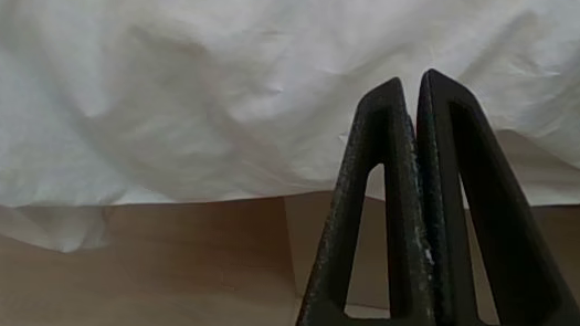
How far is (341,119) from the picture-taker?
0.532 m

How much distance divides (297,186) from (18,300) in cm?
56.4

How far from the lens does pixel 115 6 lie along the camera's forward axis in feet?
1.799

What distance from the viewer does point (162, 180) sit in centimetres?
64.1

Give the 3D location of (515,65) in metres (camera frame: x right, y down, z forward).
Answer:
(0.150, -0.065, 0.468)

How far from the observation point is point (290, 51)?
52.8 centimetres

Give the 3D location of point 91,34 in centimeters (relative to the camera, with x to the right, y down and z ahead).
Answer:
(-14.9, -9.8, 56.1)

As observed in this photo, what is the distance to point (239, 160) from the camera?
0.600 metres

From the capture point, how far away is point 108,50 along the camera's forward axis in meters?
0.561

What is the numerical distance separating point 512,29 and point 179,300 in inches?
25.07

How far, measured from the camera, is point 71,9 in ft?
1.825

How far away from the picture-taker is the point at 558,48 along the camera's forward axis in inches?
17.92

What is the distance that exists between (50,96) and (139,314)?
0.443 metres

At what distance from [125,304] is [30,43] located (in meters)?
0.488

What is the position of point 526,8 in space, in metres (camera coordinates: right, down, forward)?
(0.153, -0.100, 0.454)

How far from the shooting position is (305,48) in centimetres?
52.4
